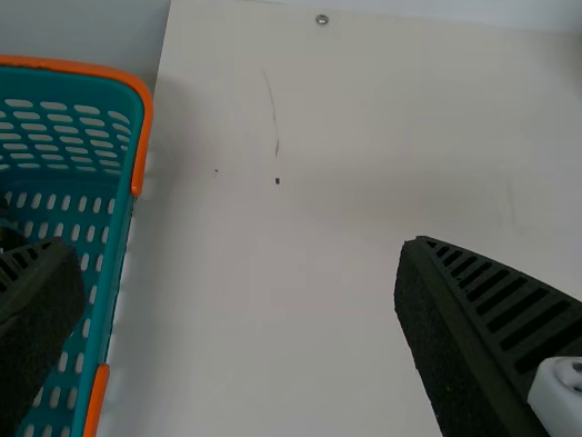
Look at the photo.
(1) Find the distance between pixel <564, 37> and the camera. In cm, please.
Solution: 51.4 cm
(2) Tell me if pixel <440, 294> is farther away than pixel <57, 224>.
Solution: no
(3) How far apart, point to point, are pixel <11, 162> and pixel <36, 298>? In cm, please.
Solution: 50.1 cm
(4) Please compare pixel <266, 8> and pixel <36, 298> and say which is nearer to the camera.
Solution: pixel <36, 298>
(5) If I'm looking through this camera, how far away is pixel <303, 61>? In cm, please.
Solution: 46.2 cm
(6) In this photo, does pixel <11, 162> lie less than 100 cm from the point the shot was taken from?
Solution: yes
